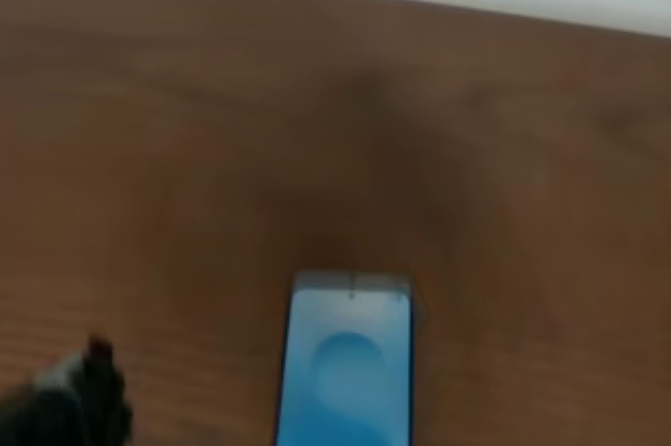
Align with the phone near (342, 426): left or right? For the phone near (342, 426), it's left.
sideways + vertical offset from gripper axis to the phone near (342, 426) You'd move 4.2 cm left and 22.4 cm down.
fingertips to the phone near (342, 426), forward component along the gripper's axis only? It's 19.9 cm.
